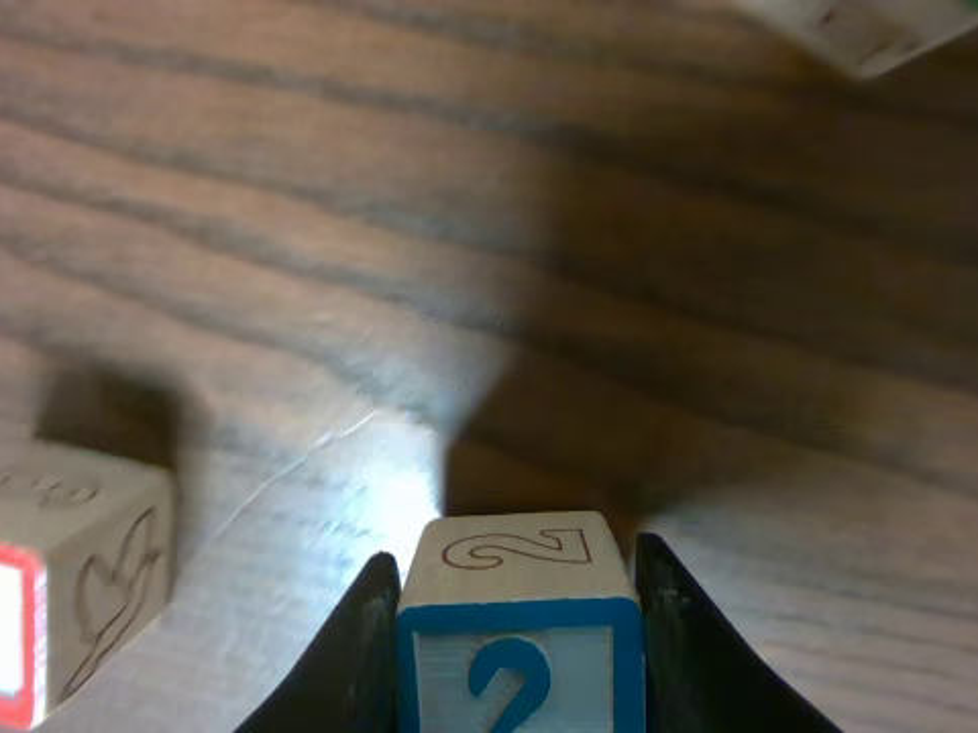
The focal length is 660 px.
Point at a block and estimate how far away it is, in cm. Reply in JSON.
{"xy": [518, 622], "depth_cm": 7.6}
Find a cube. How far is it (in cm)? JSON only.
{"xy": [866, 33], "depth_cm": 8.5}
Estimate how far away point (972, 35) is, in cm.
8.6
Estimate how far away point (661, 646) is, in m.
0.071
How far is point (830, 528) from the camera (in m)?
0.102
